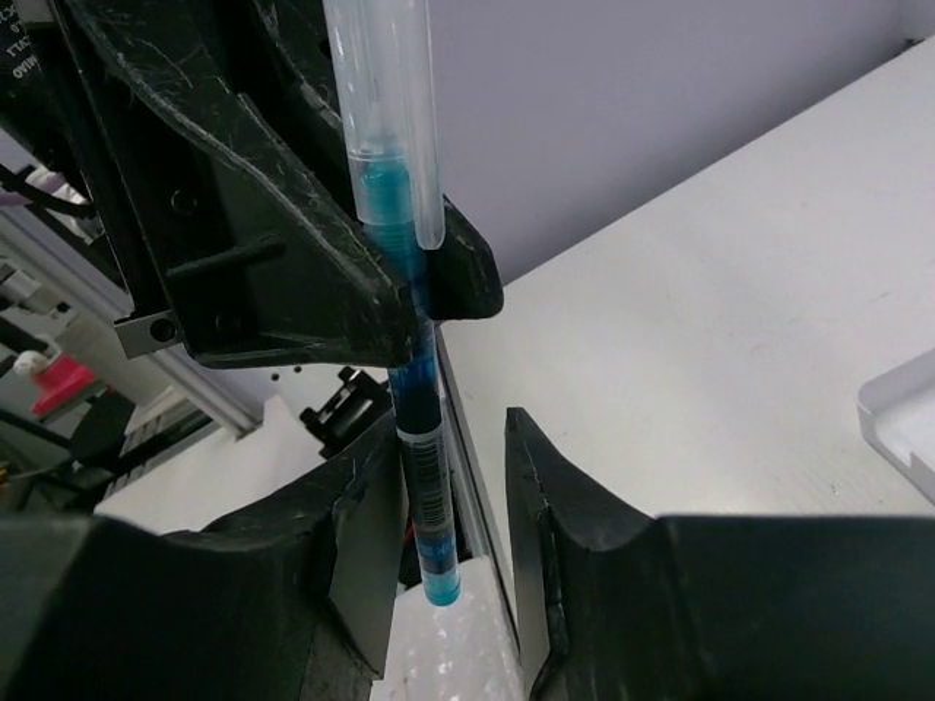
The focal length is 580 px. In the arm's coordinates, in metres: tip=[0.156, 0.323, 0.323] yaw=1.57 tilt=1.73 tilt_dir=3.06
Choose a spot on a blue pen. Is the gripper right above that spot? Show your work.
Blue pen: at (382, 51)
Where the gripper would land: (457, 419)
Offset right in the image ~ 0.036 m, ignoring height (the point only appears left of the landing spot because of the viewpoint)
Offset up in the image ~ -0.017 m, ignoring height (the point only appears above the landing spot because of the viewpoint)
Image right, in the arm's axes = (cos(yaw), sin(yaw)) = (cos(1.57), sin(1.57)) = (0.001, 1.000)
Image up, in the arm's axes = (-sin(yaw), cos(yaw)) = (-1.000, 0.001)
Move = offset right * image right + offset up * image up = 0.036 * (0.001, 1.000) + (-0.017) * (-1.000, 0.001) = (0.017, 0.036) m
Goal = tip + move = (0.156, 0.323) + (0.017, 0.036) = (0.173, 0.359) m
Length of the move = sqrt(0.017**2 + 0.036**2) = 0.040 m
Lined up (within 0.02 m)? 0.040 >= 0.02, so no
